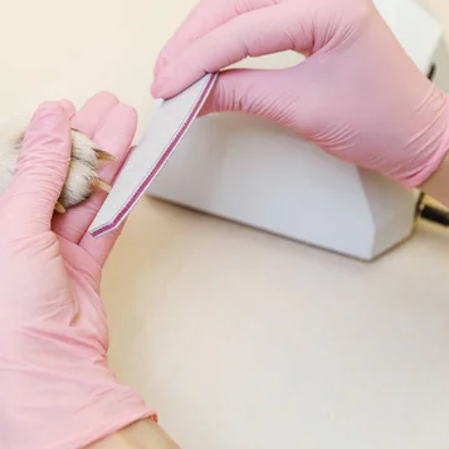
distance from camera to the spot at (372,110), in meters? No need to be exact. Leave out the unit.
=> 0.70
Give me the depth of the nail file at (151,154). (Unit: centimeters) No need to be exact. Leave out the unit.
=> 63
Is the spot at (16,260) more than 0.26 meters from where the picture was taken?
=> Yes
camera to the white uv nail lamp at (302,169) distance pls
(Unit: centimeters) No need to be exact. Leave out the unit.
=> 74
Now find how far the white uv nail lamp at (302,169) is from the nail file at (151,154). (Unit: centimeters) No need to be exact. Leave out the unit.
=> 15
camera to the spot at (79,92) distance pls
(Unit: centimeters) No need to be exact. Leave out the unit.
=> 86
